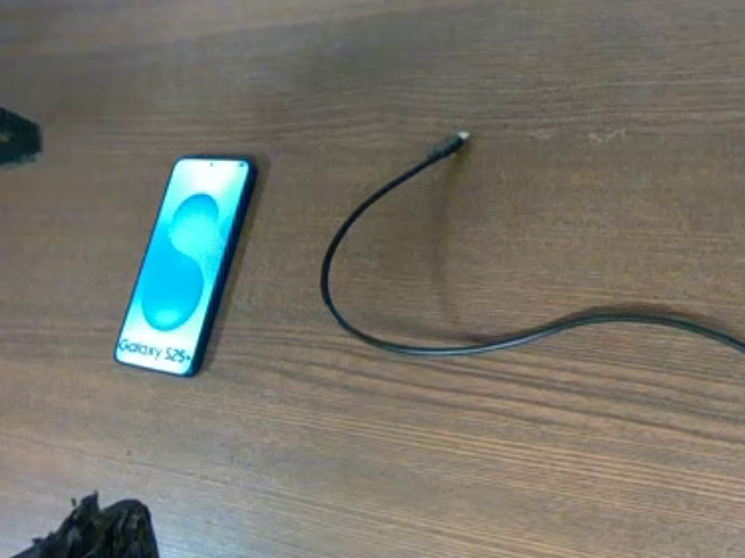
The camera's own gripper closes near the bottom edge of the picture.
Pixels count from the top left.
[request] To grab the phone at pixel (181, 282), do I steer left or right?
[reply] left
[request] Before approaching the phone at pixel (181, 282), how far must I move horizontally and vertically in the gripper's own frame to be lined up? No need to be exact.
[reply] The gripper should go 8 in to the left and 4 in down.
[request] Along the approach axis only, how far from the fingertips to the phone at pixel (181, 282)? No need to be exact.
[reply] I'd say 14 in.
